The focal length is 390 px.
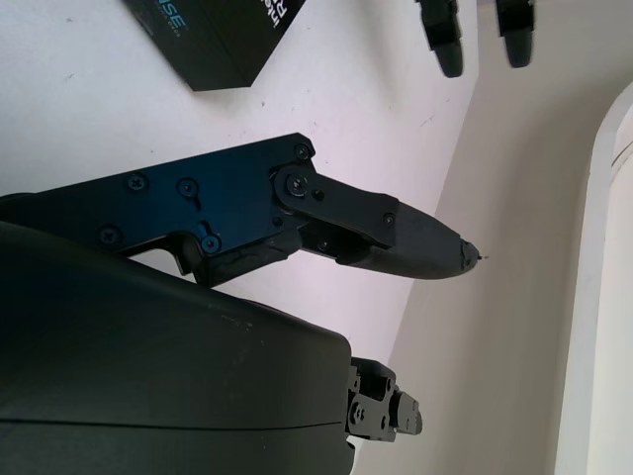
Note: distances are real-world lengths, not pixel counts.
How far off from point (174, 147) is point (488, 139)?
1039mm

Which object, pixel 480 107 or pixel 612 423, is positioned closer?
pixel 612 423

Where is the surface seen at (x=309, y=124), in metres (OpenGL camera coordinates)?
(-0.013, 0.097, -0.329)

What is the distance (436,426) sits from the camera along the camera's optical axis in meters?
0.804

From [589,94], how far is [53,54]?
1267 mm

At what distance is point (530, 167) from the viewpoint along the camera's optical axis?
3.408ft

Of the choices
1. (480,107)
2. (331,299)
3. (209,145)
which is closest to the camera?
(209,145)

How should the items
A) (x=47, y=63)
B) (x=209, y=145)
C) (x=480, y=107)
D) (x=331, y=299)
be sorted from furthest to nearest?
(x=480, y=107) > (x=331, y=299) > (x=209, y=145) > (x=47, y=63)

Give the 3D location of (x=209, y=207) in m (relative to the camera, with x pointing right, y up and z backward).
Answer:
(-0.024, 0.007, -0.081)

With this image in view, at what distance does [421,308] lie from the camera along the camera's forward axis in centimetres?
87.5

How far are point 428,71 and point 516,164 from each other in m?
0.577

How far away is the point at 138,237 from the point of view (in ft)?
0.244

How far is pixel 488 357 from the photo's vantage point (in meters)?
0.848

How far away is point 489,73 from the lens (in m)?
1.097

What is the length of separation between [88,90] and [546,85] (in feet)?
4.000

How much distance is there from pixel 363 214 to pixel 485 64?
1202mm

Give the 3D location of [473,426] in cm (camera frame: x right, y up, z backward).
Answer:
(30.9, -39.1, -80.3)

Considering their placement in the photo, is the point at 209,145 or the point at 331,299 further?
the point at 331,299

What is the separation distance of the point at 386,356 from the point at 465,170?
1.993 ft

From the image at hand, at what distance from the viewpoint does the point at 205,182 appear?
0.269ft

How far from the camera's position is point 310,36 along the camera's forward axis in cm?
31.0

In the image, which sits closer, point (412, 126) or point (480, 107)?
point (412, 126)

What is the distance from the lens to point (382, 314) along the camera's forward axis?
625mm
